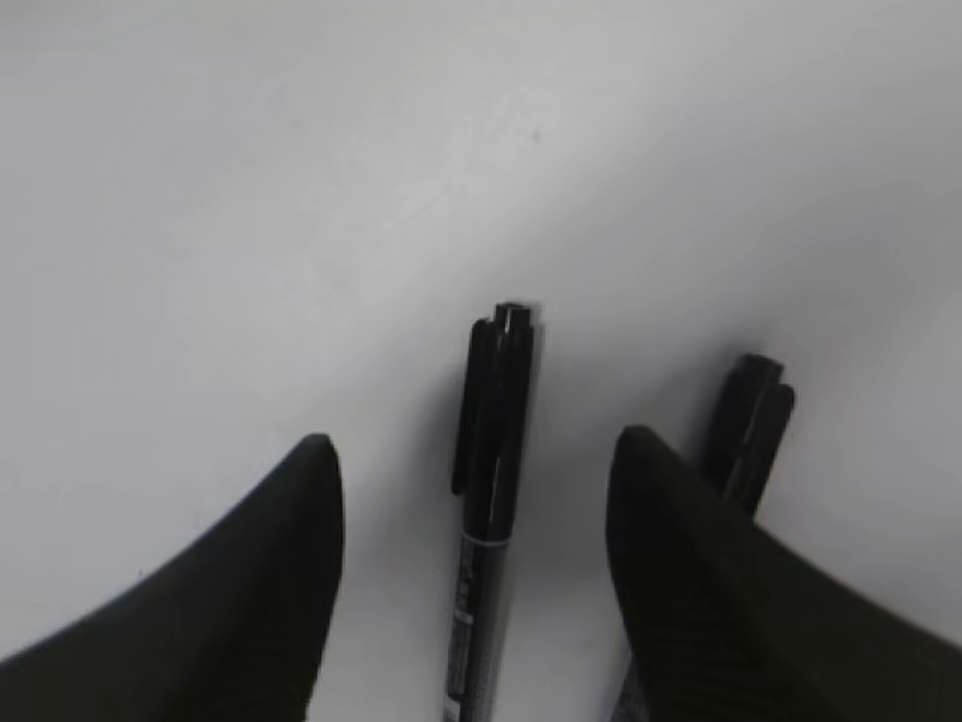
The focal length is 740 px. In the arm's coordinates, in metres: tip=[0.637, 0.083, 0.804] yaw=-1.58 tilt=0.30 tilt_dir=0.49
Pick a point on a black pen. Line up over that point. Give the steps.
Black pen: at (502, 342)
Spot straight below the gripper: (496, 430)
Error right in the picture: about 0.001 m
Error up in the picture: about 0.018 m
Picture right, in the arm's axes = (cos(yaw), sin(yaw)) = (cos(-1.58), sin(-1.58)) = (-0.009, -1.000)
Picture up, in the arm's axes = (-sin(yaw), cos(yaw)) = (1.000, -0.009)
Move = error right * picture right + error up * picture up = 0.001 * (-0.009, -1.000) + 0.018 * (1.000, -0.009) = (0.018, -0.001) m
Target = tip + move = (0.637, 0.083) + (0.018, -0.001) = (0.655, 0.082) m
Distance to move = sqrt(0.018^2 + (-0.001)^2) = 0.018 m
Lined up to begin with (within 0.02 m)? 0.018 < 0.02, so yes
